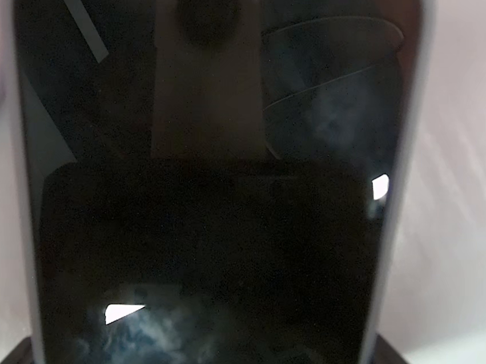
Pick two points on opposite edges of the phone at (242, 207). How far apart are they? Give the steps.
Actual size: about 7.3 cm
Edges: (20, 207), (397, 207)
Apparent size = 397 - 20 = 377 px
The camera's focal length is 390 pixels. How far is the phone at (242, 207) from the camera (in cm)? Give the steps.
Depth = focal length * actual size / apparent size = 390 * 7.3 / 377 = 7.6 cm
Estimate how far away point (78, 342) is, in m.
0.080
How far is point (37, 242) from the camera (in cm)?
7.6
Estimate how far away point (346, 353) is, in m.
0.080
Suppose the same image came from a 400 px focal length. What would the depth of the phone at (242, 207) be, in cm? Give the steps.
Depth = focal length * actual size / apparent size = 400 * 7.3 / 377 = 7.7 cm
